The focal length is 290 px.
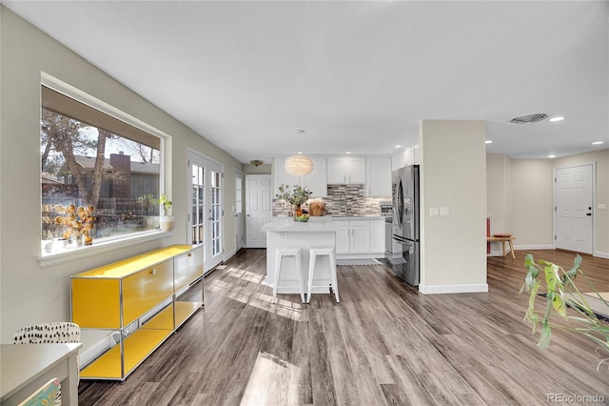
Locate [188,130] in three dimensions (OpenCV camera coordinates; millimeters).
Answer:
(-1685, -1061, 4215)

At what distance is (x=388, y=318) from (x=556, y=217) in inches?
264

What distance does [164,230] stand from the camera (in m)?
3.45

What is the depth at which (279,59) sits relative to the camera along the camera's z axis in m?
2.25

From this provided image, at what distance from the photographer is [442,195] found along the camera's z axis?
393 centimetres

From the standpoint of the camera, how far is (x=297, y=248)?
3.83m

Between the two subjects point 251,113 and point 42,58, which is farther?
point 251,113

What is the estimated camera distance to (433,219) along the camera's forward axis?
3908 millimetres

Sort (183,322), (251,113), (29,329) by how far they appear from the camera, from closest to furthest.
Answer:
(29,329) → (183,322) → (251,113)

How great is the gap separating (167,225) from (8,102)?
6.52 feet

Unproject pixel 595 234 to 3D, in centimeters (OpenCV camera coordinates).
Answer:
(631, 69, 628)

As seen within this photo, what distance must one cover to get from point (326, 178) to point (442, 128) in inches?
117

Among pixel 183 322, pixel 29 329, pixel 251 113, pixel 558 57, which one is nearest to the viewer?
pixel 29 329

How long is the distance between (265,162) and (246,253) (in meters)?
2.35

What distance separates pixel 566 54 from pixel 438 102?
1123 mm

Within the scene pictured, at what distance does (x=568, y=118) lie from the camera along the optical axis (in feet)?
12.7

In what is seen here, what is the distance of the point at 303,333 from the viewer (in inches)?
109

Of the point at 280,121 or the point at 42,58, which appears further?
the point at 280,121

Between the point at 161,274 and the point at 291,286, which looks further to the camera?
the point at 291,286

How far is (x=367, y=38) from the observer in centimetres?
199

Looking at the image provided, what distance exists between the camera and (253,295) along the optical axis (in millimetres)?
3836

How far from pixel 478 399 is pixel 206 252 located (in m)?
4.16

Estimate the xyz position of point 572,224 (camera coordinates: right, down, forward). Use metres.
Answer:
(6.25, 0.50, 6.75)
